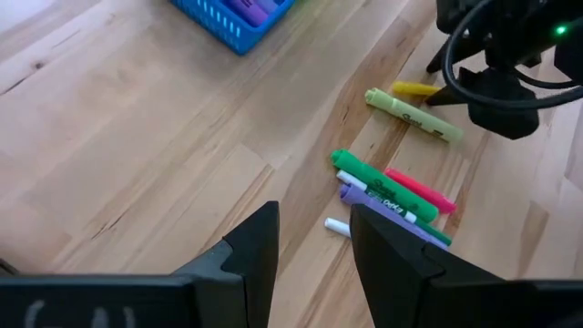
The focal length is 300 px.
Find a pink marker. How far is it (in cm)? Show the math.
Location: (425, 192)
Edges: (390, 168), (453, 211)
Size in pixels = sqrt((453 - 390)^2 + (211 - 168)^2) = 76 px
Actual size ≈ 8.2 cm
Depth = focal length * actual size / size in pixels = 300 * 8.2 / 76 = 32.4 cm
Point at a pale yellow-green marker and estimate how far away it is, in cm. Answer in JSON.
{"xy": [379, 99], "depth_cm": 31.8}
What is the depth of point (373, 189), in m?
0.29
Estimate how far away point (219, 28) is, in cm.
27.2
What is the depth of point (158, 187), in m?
0.24
